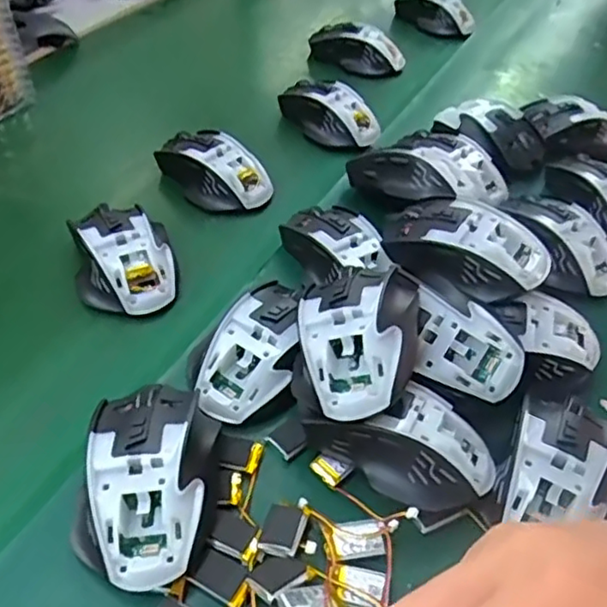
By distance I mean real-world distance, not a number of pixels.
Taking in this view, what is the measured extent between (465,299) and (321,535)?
169mm

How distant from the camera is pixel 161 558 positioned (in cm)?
31.3

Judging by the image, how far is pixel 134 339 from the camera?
0.460m

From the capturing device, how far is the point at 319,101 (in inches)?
25.20

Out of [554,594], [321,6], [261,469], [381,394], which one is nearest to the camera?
[554,594]

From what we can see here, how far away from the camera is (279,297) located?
44.1cm

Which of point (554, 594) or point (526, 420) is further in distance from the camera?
point (526, 420)

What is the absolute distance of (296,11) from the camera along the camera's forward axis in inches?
58.84

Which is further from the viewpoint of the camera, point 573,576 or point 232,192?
point 232,192

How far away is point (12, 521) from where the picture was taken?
35.1cm

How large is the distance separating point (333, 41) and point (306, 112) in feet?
0.592

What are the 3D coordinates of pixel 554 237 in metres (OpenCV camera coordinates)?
(0.197, -0.052, 0.498)

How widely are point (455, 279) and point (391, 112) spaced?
0.464 metres

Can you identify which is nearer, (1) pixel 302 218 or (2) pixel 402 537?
(2) pixel 402 537

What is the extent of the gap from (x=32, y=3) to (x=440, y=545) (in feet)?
2.712

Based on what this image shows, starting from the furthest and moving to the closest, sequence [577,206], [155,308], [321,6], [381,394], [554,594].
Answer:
[321,6] > [577,206] > [155,308] > [381,394] > [554,594]

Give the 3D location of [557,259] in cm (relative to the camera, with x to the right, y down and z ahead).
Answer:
(20.0, -3.5, 49.9)

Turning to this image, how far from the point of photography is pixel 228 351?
40.1 cm

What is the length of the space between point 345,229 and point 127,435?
22.9cm

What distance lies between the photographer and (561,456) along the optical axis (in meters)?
0.358

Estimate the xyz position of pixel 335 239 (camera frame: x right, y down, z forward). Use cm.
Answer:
(2.4, -4.8, 47.3)

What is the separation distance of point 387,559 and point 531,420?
118 mm

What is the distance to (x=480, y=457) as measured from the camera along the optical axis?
0.373 meters
